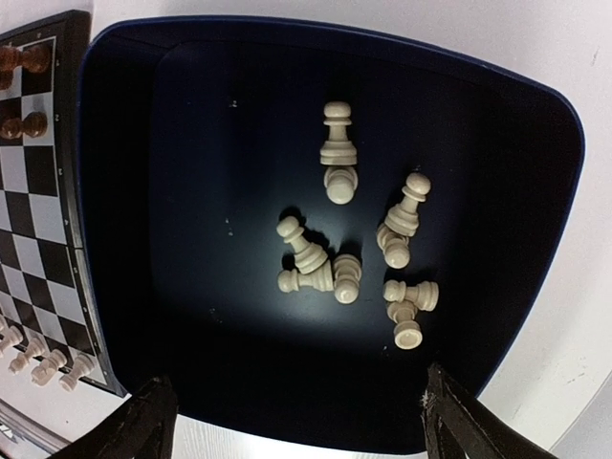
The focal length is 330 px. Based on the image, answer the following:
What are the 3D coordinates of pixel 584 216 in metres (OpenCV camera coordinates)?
(0.167, -0.008, 0.142)

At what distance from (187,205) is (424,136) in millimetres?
124

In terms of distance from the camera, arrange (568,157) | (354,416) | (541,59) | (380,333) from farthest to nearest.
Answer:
1. (380,333)
2. (354,416)
3. (541,59)
4. (568,157)

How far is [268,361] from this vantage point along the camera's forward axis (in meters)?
0.19

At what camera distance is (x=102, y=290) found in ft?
0.44

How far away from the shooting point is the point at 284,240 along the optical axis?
6.24 inches

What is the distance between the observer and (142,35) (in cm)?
10.2

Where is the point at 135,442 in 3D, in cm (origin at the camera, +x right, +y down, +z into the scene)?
(-4.3, 5.5, 6.6)

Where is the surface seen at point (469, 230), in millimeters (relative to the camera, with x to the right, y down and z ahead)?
(87, 1, 152)

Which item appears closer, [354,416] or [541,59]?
[541,59]

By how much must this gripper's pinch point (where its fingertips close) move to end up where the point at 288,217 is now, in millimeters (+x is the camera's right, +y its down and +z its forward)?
(-5, -58, 65)

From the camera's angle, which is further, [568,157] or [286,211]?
[286,211]

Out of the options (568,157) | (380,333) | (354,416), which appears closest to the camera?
(568,157)

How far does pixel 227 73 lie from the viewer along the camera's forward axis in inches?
5.56

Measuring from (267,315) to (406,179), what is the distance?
4.27 inches

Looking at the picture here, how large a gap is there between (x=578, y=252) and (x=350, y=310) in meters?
0.15

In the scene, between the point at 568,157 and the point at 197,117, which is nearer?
the point at 568,157

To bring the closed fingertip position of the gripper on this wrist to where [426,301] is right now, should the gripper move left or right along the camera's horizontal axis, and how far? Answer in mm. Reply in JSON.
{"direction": "right", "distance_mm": 64}

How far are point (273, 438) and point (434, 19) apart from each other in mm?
219

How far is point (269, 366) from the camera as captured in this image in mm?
188

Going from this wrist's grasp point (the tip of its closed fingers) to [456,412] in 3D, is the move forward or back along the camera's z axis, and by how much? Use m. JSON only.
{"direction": "back", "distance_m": 0.023}

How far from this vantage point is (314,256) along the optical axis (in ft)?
0.51

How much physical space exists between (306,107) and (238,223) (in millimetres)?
68

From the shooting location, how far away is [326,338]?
0.19 m

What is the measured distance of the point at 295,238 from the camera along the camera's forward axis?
156 millimetres

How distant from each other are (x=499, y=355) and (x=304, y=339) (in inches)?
4.40

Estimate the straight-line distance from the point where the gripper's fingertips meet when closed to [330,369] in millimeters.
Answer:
105
